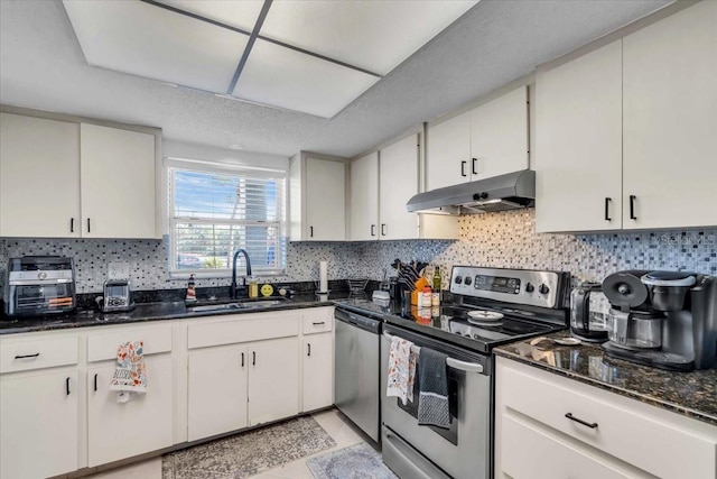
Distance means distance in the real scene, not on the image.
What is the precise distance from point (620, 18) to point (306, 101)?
147 centimetres

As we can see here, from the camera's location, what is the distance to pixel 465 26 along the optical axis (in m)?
1.37

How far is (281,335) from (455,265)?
1.40m

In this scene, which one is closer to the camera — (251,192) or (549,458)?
(549,458)

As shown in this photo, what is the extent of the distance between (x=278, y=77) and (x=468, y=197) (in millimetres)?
1177

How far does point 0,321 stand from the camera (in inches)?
77.2

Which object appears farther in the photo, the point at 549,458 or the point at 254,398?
the point at 254,398

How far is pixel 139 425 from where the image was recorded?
2.11 meters

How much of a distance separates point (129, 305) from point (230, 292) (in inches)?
31.3

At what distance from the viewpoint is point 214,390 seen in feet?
7.63

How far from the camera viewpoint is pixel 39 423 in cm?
188

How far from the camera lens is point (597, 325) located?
5.09 ft

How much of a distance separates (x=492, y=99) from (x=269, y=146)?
73.4 inches

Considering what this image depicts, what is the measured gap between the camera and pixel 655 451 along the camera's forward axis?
1.00 metres

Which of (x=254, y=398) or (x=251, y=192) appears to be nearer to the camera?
(x=254, y=398)

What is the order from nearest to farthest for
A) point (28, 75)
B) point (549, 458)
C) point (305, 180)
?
point (549, 458)
point (28, 75)
point (305, 180)

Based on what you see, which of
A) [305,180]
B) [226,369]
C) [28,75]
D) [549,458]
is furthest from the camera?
[305,180]

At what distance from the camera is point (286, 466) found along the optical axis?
210cm

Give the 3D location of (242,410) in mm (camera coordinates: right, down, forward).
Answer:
(-819, 1203, 2408)

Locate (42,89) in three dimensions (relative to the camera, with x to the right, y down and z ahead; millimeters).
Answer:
(-1769, -839, 1905)

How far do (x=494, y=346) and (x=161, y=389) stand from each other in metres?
2.03

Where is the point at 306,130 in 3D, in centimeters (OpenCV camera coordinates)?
(-39, -82, 258)

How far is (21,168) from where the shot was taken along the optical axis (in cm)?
212
